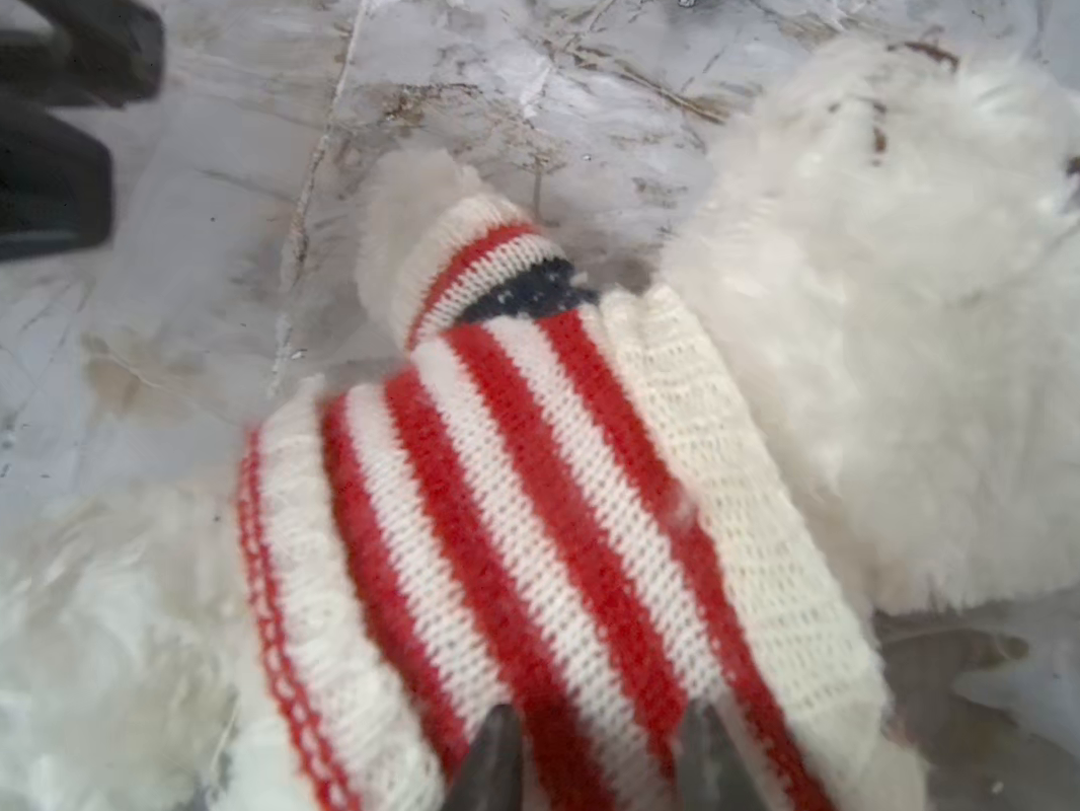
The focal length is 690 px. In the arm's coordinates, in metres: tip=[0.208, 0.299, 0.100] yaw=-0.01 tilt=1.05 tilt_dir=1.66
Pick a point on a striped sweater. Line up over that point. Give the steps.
Striped sweater: at (564, 556)
Spot straight below the gripper: (591, 738)
Offset right in the picture ≈ -0.003 m
Offset up in the picture ≈ 0.023 m
Picture right, in the arm's axes = (cos(yaw), sin(yaw)) = (cos(-0.01), sin(-0.01)) = (1.000, -0.010)
Picture up, in the arm's axes = (-sin(yaw), cos(yaw)) = (0.010, 1.000)
Move = offset right * picture right + offset up * picture up = -0.003 * (1.000, -0.010) + 0.023 * (0.010, 1.000) = (-0.003, 0.023) m
New position = tip + move = (0.208, 0.299) + (-0.003, 0.023) = (0.205, 0.322) m
Distance to move = sqrt((-0.003)^2 + 0.023^2) = 0.023 m
Lined up to begin with (within 0.02 m)? 0.023 >= 0.02, so no
